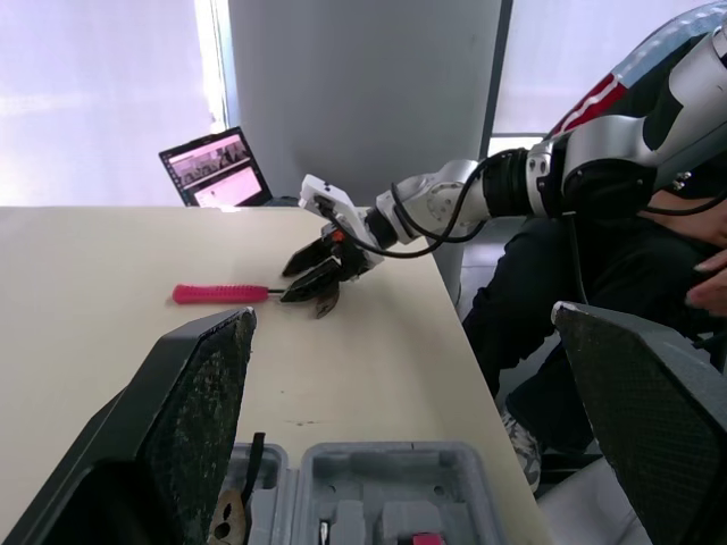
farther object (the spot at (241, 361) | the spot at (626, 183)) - the spot at (626, 183)
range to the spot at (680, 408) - 6.4 centimeters
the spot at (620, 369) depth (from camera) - 7.9 centimeters
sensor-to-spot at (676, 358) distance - 6.8 centimeters
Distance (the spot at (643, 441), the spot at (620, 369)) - 1.2 centimeters
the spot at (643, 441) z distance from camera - 7.3 centimeters
